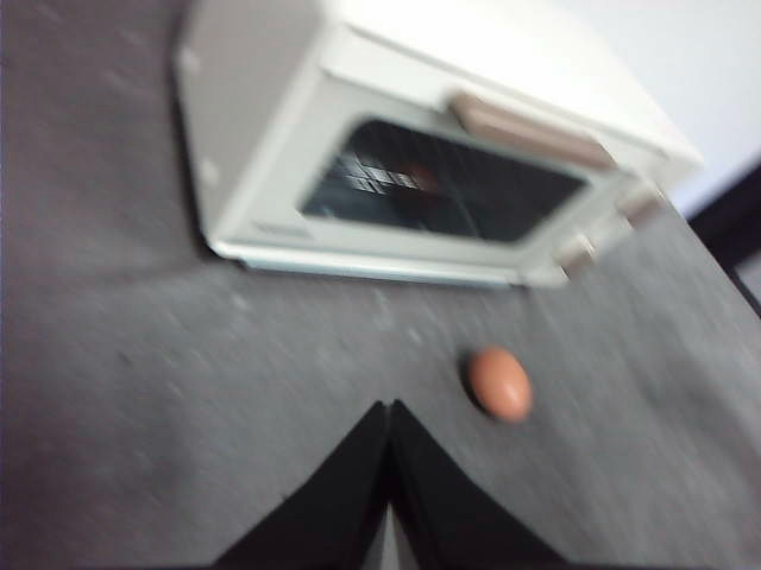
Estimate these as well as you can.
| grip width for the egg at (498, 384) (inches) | 2 |
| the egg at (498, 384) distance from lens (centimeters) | 42 |
